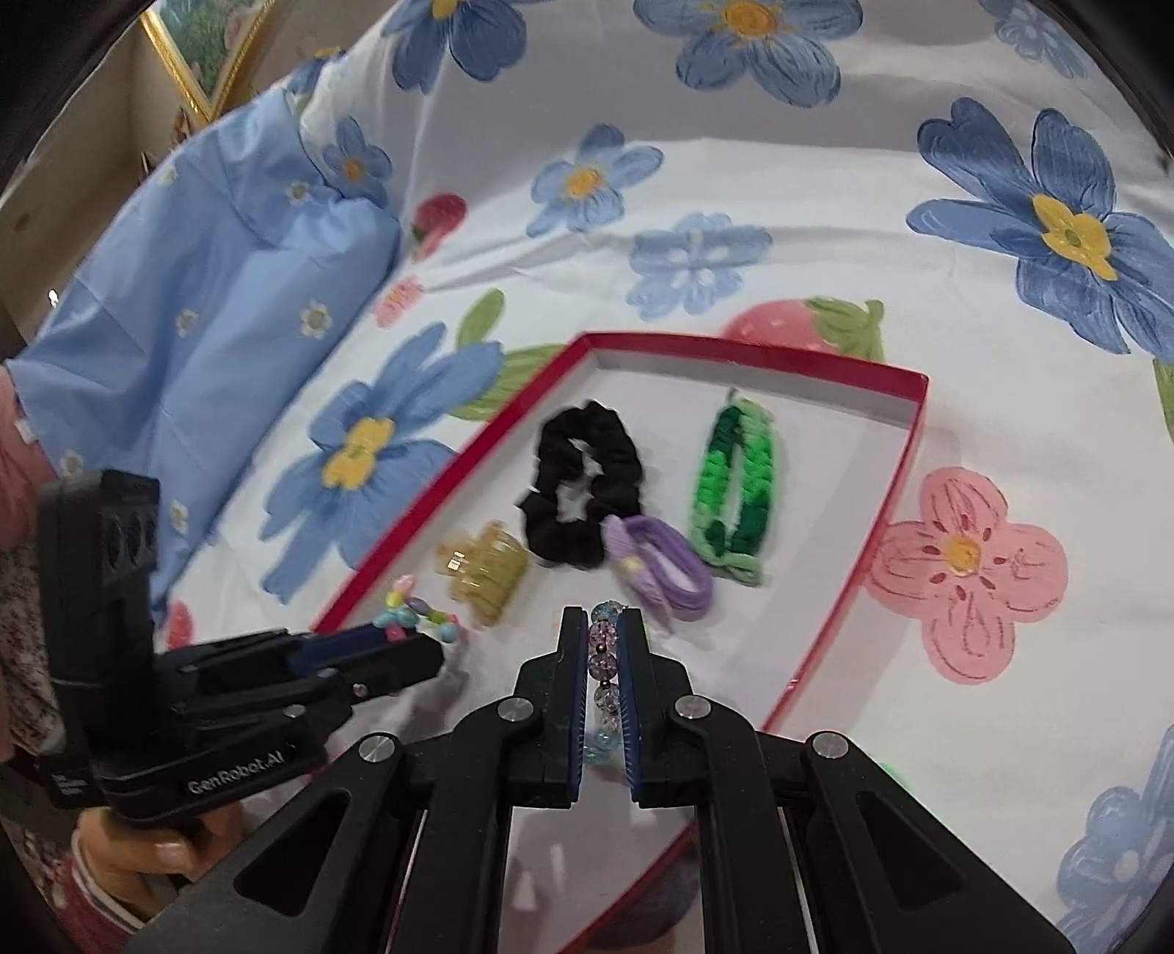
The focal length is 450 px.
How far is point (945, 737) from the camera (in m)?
0.093
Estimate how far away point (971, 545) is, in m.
0.121
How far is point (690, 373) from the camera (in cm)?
23.7
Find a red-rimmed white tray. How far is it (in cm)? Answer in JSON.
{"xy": [845, 415], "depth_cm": 17.7}
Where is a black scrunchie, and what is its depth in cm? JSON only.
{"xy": [560, 541], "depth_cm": 19.7}
